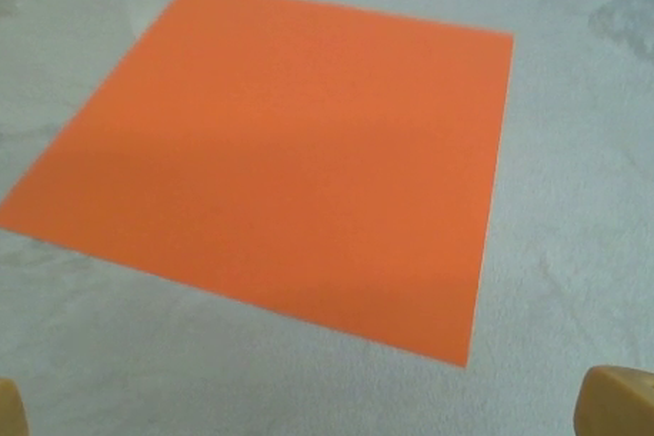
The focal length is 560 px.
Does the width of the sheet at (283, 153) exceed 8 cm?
yes
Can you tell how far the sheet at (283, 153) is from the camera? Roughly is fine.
0.25 m
